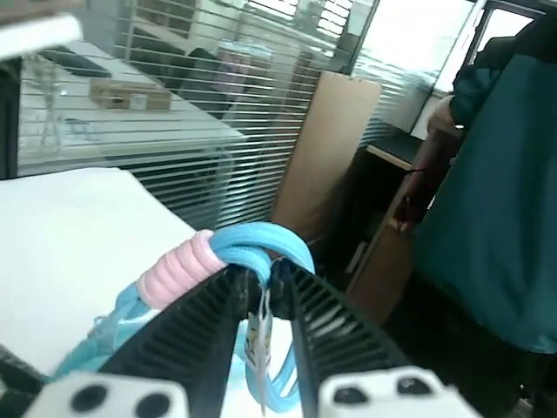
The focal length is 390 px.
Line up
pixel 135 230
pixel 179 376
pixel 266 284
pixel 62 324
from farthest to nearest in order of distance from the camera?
pixel 135 230
pixel 62 324
pixel 266 284
pixel 179 376

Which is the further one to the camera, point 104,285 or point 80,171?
point 80,171

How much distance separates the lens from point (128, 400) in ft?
0.238

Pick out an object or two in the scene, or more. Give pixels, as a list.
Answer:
- blue pull cord [260,239]

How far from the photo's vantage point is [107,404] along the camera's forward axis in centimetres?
7.1

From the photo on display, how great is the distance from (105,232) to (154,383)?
1.811 ft

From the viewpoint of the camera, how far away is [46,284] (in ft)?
1.503

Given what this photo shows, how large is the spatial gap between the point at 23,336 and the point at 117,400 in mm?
406

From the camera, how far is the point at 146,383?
7.6 cm

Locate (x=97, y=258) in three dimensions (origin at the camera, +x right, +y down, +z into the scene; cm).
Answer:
(-25.1, 6.5, 52.3)

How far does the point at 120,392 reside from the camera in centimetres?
7.3

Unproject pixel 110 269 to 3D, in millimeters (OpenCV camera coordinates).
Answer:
(-229, 78, 514)

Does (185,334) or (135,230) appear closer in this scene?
(185,334)

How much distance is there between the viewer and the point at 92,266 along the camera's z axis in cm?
50.7

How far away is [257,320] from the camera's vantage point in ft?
0.435

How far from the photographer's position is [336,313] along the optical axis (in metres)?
0.104

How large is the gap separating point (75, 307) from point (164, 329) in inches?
16.27
